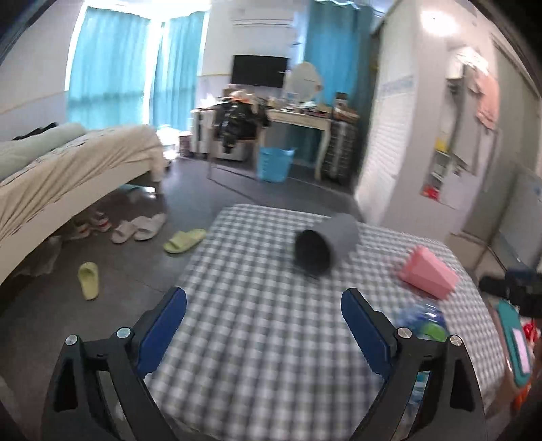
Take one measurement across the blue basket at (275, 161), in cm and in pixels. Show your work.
True size ≈ 31.1 cm
Edges: (258, 162), (290, 166)
Apparent size = √((290 - 258)² + (166 - 162)²) = 32 px
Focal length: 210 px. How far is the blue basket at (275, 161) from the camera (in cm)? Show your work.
Depth = focal length · true size / apparent size = 210 · 31.1 / 32 = 204.1 cm
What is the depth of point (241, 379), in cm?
15.9
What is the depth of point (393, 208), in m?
1.108
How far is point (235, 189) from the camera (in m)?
1.791
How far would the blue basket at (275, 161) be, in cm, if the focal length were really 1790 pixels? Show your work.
Depth = focal length · true size / apparent size = 1790 · 31.1 / 32 = 1739.7 cm
